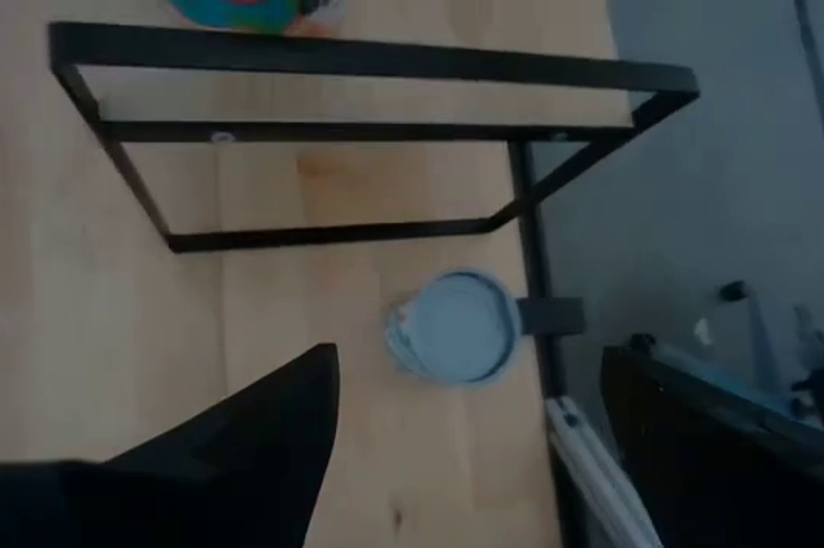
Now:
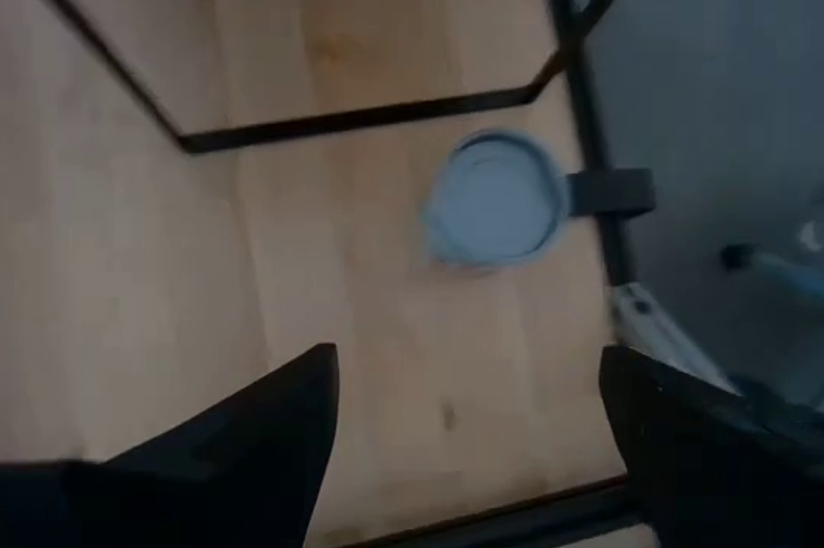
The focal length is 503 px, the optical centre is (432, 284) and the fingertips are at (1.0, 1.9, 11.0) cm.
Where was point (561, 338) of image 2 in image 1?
[501, 445]
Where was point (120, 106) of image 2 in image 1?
[116, 200]
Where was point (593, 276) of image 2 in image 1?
[532, 389]
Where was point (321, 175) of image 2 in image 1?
[298, 281]
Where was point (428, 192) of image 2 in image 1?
[396, 307]
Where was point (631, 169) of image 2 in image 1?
[568, 298]
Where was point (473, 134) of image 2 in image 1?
[447, 269]
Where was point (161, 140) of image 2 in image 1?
[152, 235]
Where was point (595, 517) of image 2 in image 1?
out of view
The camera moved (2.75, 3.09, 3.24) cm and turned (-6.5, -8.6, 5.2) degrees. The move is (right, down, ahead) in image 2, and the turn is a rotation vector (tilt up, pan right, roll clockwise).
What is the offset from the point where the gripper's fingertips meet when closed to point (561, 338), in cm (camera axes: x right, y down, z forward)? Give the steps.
In image 1: (501, 445)
Lens distortion: small
With the camera's turn undone = (501, 445) rotated by (6.5, 8.6, -5.2) degrees = (589, 378)
Shift in y = 378 - 338 = 40 px
Pixels from centre = 378 - 284 = 94 px
Depth = (focal length · move down - pixels from centre · move ahead) / shift = (503 · 3.09 - 94 · 3.24) / 40 = (1554.27 - 304.56) / 40 = 1249.71 / 40 = 31.2 cm
Right of the camera = (x - centre x) · depth / focal length = (561 - 432) · 31.2 / 503 = 8.0 cm
Down from the camera = (y - centre y) · depth / focal length = (338 - 284) · 31.2 / 503 = 3.3 cm
Offset = (right, down, depth) - fingertips = (8.0, 3.3, 31.2) - (1.0, 1.9, 11.0) = (7.0, 1.4, 20.2) cm
If I closed now, would that point be between the fingertips? no
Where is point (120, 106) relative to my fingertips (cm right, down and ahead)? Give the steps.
In image 1: (116, 200)
Lens distortion: small
With the camera's turn undone = (116, 200) rotated by (6.5, 8.6, -5.2) degrees = (199, 173)
Shift in x = 199 - 120 = 79 px
Pixels from centre = 199 - 432 = -233 px
Depth = (focal length · move right - pixels from centre · move ahead) / shift = (503 · 2.75 - (-233) · 3.24) / 79 = (1383.25 - (-754.92)) / 79 = 2138.17 / 79 = 27.1 cm
Right of the camera ≈ -17.1 cm
Down from the camera ≈ -9.7 cm
Offset = (right, down, depth) - fingertips = (-17.1, -9.7, 27.1) - (1.0, 1.9, 11.0) = (-18.1, -11.6, 16.1) cm
If I closed now, would that point be between the fingertips? no
